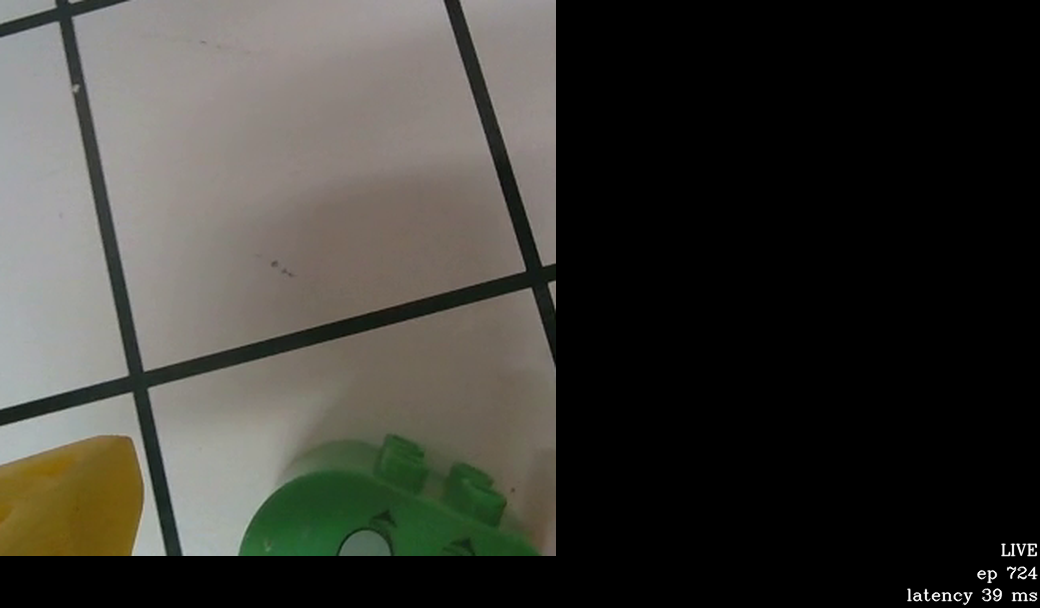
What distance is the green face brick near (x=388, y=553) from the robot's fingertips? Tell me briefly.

Around 3.4 cm to the green face brick near (x=388, y=553).

